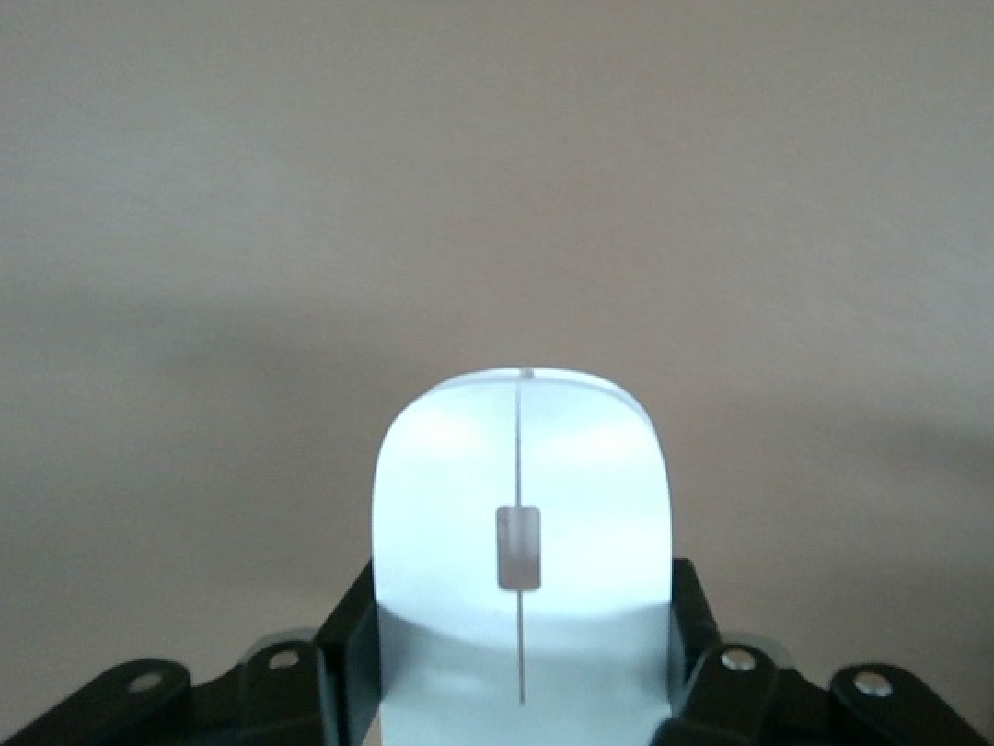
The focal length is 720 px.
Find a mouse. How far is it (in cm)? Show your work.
Pixel: (521, 500)
Endpoints: (374, 573), (670, 573)
Size in pixels = 670 - 374 = 296 px
Physical size: about 5.5 cm
Distance = focal length * physical size / size in pixels = 720 * 5.5 / 296 = 13.4 cm
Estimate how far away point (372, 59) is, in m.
0.319
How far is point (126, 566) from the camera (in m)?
0.338
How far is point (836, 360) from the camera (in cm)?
31.9
